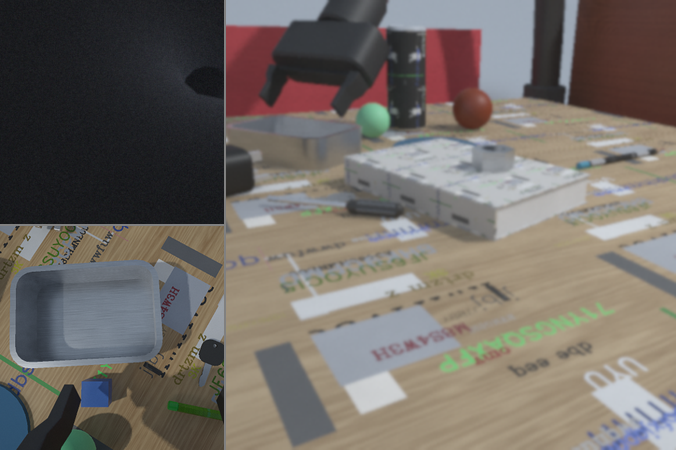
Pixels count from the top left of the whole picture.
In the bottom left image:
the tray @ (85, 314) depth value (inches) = 7.4
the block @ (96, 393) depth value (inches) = 6.6
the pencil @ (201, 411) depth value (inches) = 6.0
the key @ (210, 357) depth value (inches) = 6.3
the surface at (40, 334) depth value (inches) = 7.7
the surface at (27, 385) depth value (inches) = 7.8
